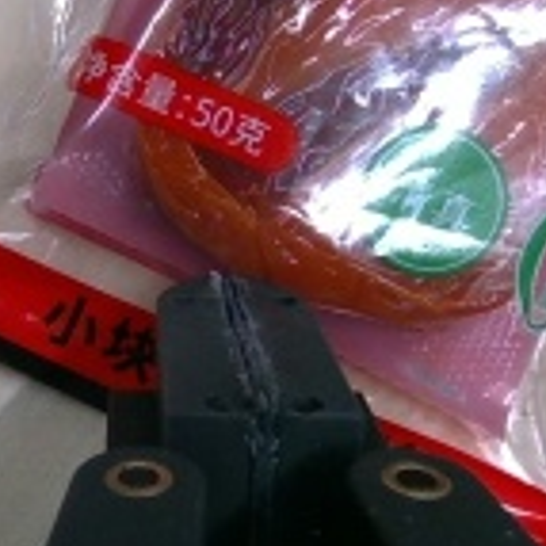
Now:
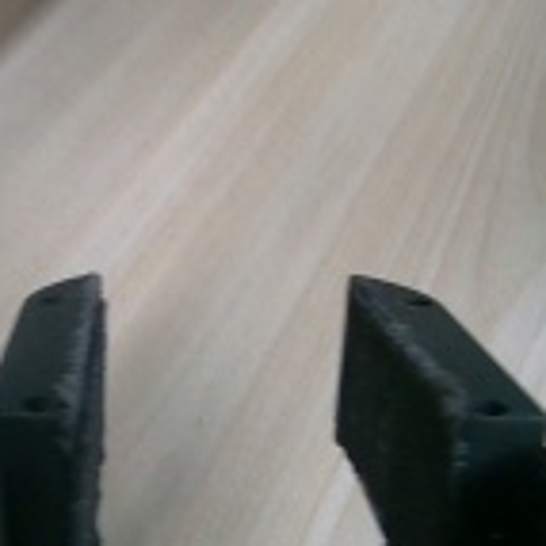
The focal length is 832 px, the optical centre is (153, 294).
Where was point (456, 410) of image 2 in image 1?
on the gripper
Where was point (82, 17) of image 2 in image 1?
out of view
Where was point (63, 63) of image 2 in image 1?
out of view
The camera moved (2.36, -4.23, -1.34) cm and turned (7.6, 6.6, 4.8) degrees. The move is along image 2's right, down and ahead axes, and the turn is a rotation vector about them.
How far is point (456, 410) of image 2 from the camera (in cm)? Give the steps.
Same point in image 1: it moves with the camera, so can't triangulate
Depth ≈ 7.3 cm
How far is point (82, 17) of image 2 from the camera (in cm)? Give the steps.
Same point in image 1: out of view, so can't triangulate
Depth ≈ 19.3 cm
